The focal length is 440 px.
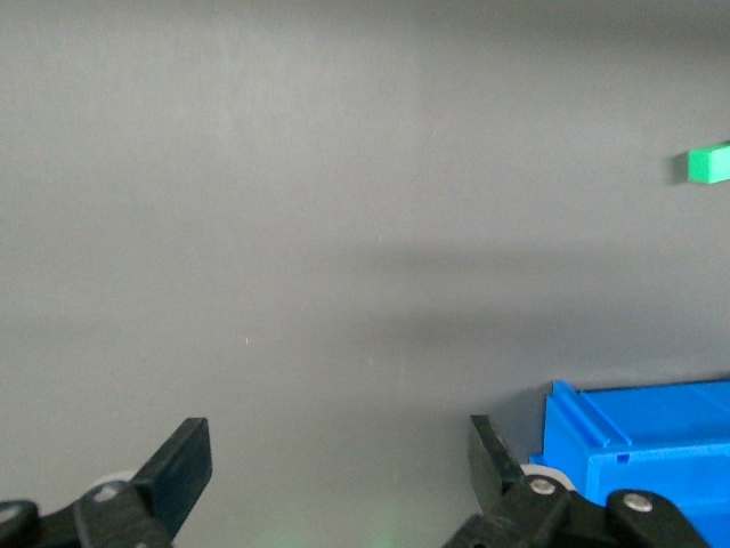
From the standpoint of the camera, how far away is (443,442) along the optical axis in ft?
1.998

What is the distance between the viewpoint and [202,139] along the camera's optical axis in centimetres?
49.7

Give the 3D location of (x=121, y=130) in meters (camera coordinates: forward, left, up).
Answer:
(0.491, 0.277, 0.166)

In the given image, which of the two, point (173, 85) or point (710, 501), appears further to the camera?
point (710, 501)

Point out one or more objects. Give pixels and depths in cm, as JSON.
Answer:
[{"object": "green cube", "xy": [707, 163], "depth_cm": 49.5}]

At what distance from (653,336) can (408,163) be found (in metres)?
0.395

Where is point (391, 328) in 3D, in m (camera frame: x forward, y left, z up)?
(0.564, -0.030, -0.063)

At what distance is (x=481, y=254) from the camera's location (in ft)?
1.781

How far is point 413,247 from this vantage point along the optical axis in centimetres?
53.8

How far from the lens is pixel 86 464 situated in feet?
1.963

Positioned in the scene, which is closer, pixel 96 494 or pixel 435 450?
pixel 96 494

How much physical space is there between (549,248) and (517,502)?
49.0 centimetres

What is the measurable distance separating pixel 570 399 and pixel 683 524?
20.22 inches

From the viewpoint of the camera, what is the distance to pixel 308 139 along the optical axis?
1.644 feet

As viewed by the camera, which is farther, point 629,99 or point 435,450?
point 435,450

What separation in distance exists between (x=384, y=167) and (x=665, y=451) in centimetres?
43.3

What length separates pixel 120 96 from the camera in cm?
48.2

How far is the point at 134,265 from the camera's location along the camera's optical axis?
53.1 centimetres
